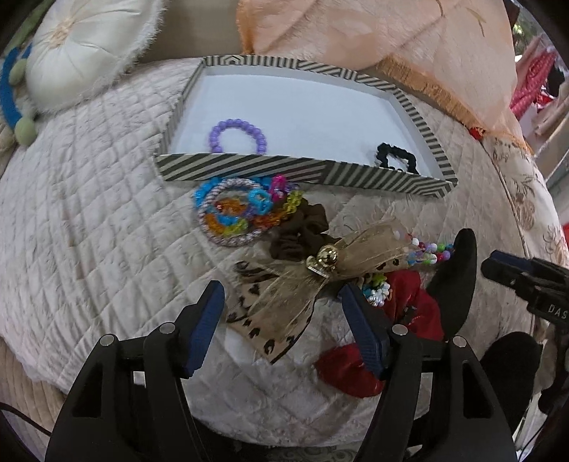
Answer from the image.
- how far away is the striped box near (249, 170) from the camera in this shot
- about 17.9 cm
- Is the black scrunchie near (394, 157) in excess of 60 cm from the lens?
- no
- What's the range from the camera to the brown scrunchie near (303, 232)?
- about 15.4 cm
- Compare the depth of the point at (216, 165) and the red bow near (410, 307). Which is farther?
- the point at (216, 165)
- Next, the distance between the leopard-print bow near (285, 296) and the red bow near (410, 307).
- about 9.5 cm
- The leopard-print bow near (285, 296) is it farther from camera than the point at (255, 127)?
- no
